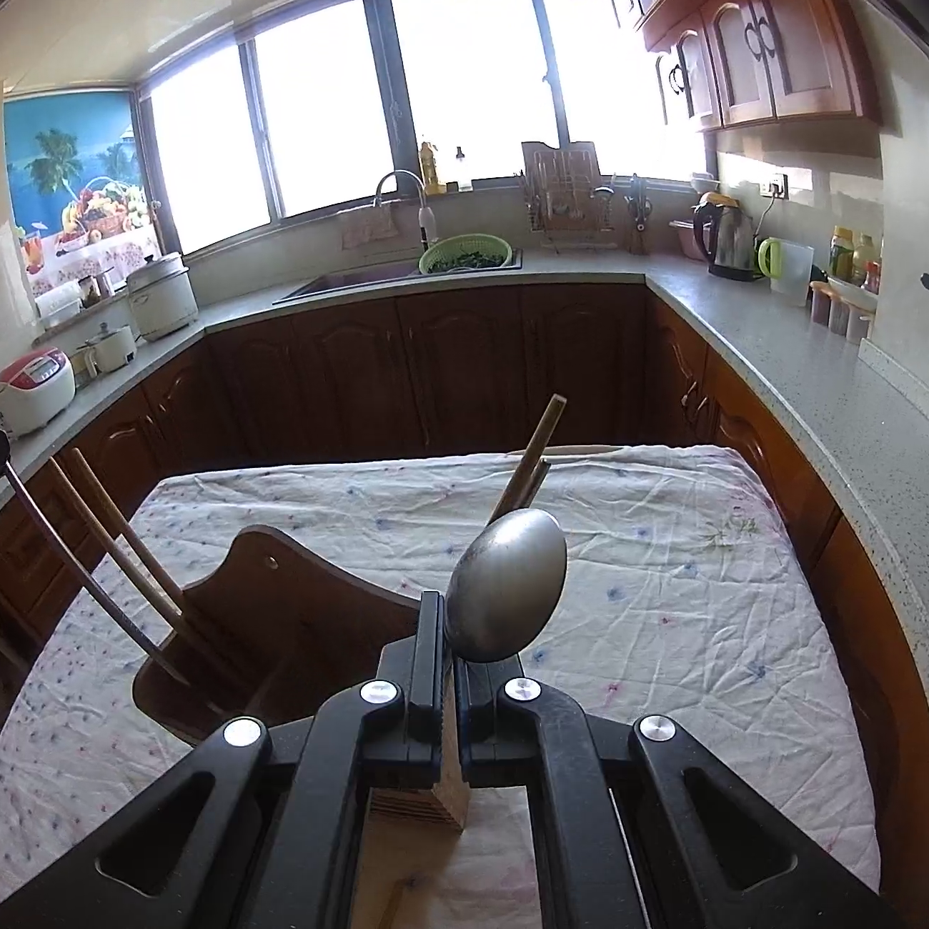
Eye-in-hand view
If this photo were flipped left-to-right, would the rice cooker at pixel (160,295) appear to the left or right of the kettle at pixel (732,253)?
right
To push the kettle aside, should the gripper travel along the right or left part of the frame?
right
